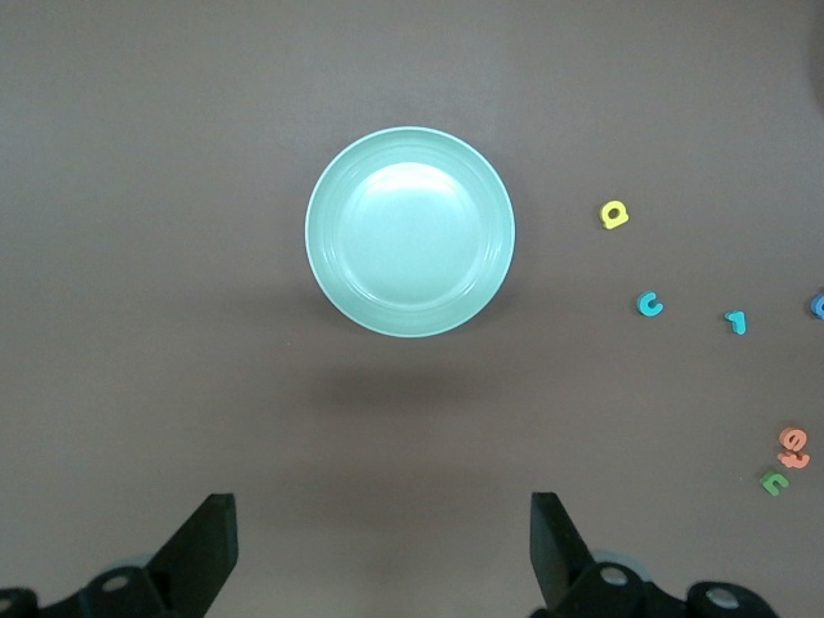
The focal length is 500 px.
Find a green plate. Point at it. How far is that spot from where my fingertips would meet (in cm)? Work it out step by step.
Where the fingertips would meet: pixel (384, 503), depth ≈ 16.4 cm
Green plate: pixel (410, 232), depth ≈ 49.1 cm
Ahead = object depth − fingertip depth = 49.1 − 16.4 = 32.7 cm
Right of the fingertips ≈ 0.4 cm
Down from the fingertips ≈ -14.3 cm
Total distance = √(ahead² + right² + down²) = √(32.7² + 0.4² + (-14.3)²) = 35.7 cm
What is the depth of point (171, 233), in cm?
49.0
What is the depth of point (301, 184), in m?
0.483
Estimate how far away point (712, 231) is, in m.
0.504
